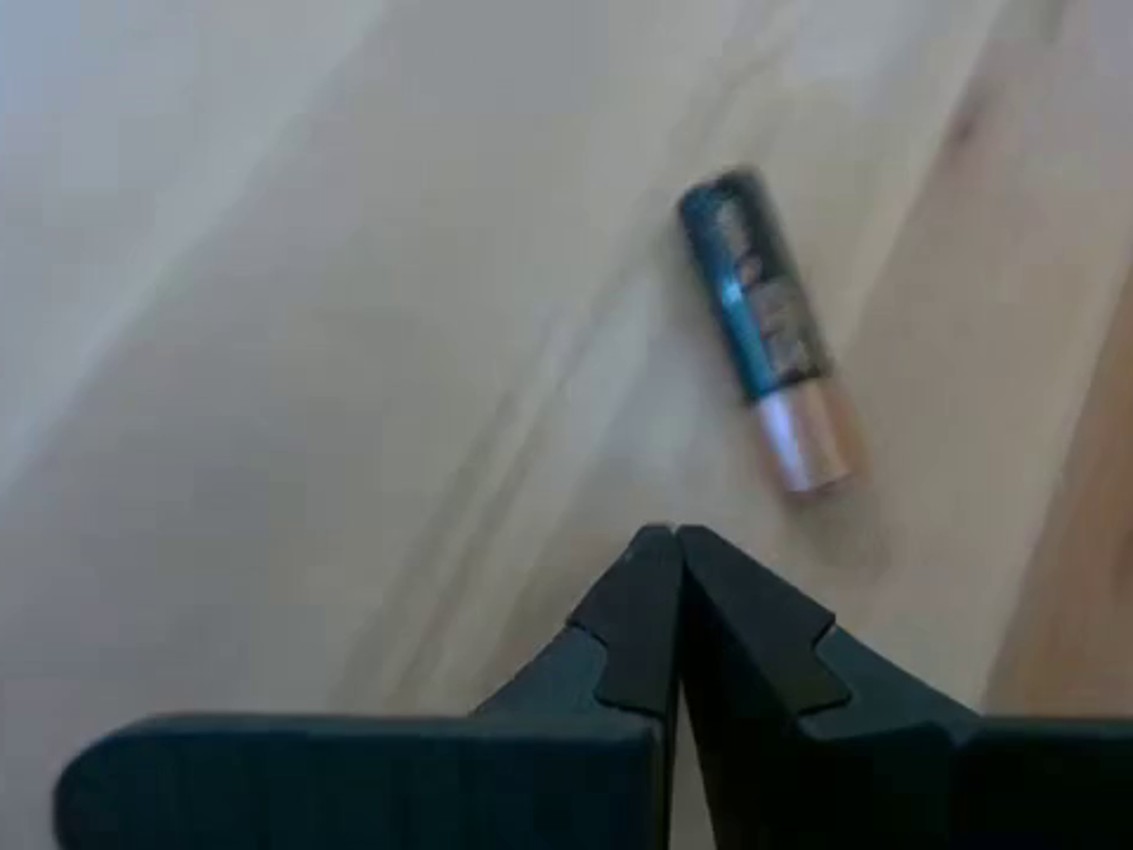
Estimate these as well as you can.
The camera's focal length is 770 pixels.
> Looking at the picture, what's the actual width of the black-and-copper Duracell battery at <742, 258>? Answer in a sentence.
The black-and-copper Duracell battery at <742, 258> has a width of 0.013 m.
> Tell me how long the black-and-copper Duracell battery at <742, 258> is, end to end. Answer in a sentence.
The span of the black-and-copper Duracell battery at <742, 258> along its longest direction is 0.050 m.
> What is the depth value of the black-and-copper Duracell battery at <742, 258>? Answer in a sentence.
The picture puts the black-and-copper Duracell battery at <742, 258> at a depth of 0.116 m.
